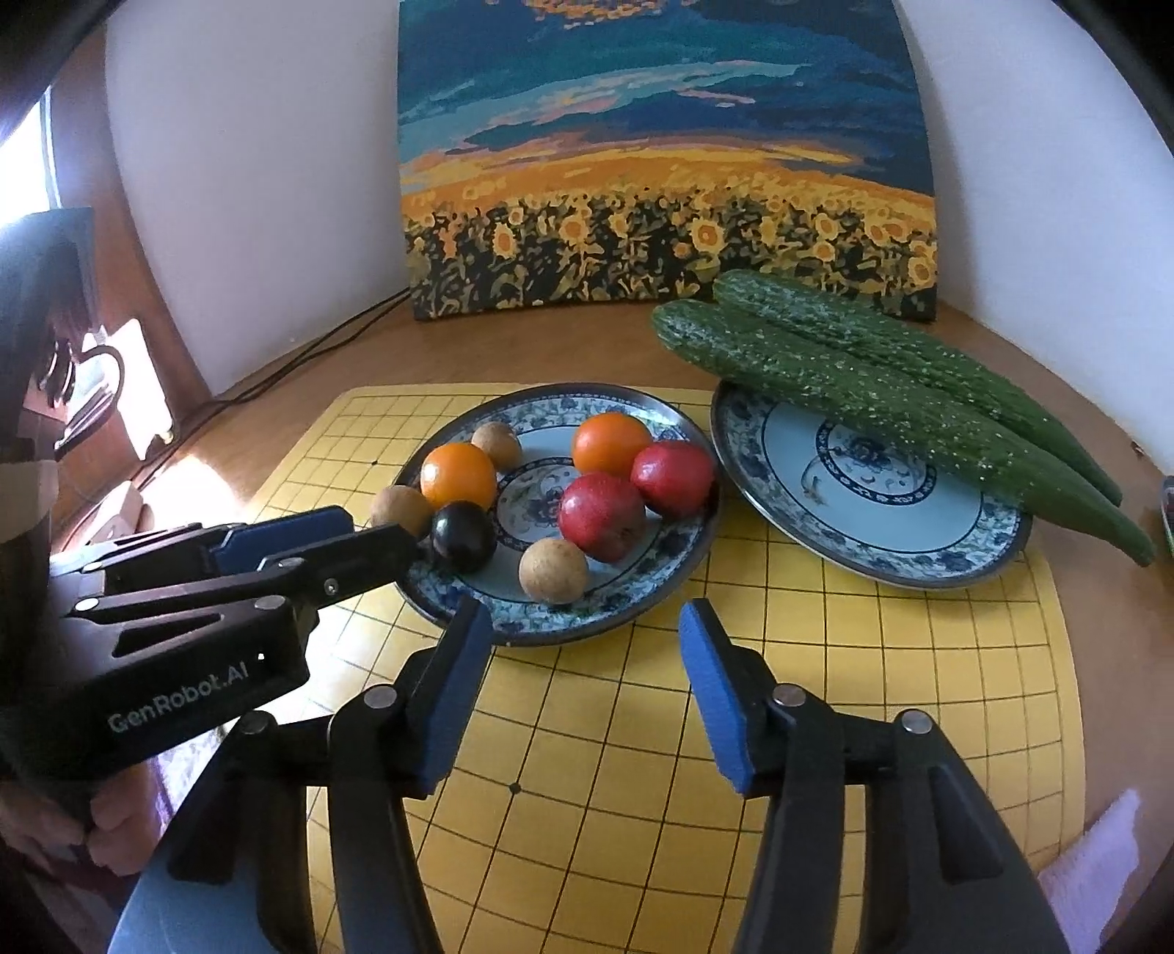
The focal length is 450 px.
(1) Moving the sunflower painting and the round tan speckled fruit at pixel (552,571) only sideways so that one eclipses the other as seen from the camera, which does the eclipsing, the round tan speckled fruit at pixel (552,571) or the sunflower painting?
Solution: the round tan speckled fruit
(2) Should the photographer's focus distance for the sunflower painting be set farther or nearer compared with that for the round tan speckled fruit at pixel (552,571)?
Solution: farther
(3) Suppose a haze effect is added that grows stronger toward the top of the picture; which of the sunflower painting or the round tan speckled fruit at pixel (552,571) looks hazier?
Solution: the sunflower painting
